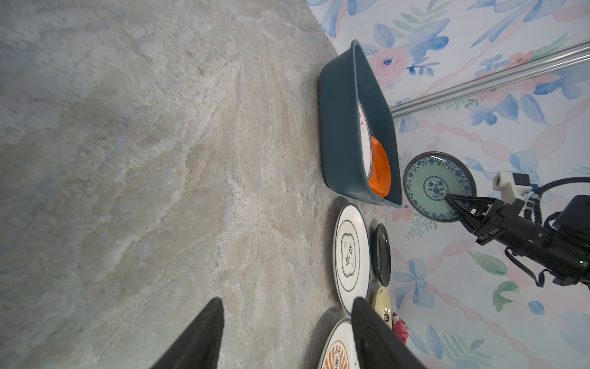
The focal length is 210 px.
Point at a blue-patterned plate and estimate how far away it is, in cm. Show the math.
Location: (437, 176)
Endpoints: (419, 212), (456, 158)
Size in pixels = √((456 − 419)² + (212 − 158)²) = 65 px
Real size ≈ 13.7 cm
Depth = focal length × real size ÷ size in pixels = 210 × 13.7 ÷ 65 = 44.3 cm
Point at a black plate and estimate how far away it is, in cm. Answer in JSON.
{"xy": [379, 242], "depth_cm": 55.4}
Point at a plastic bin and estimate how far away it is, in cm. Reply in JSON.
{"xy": [349, 83], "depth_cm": 30.4}
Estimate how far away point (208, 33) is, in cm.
18.6
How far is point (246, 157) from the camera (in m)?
0.207
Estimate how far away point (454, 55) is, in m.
0.557
